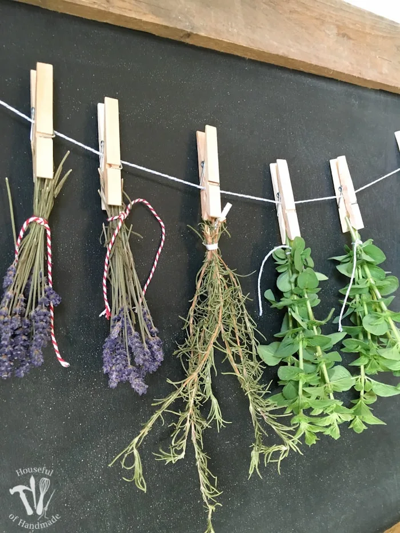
The longest measurement of the dried lavender bunch at (128,317) is around 15.1 centimeters.
The green oregano bunch at (306,348) has a width of 7.5 centimeters.
Going by longest dimension, the larger of the hanging herb bundle at (198,361) and the green oregano bunch at (306,348) is the hanging herb bundle.
The hanging herb bundle at (198,361) and the wooden clothespin at (42,120) are 22.0 centimeters apart.
In the real scene, the red and white striped twine at (50,275) and the green oregano bunch at (306,348) are separated by 22.8 centimeters, point to point.
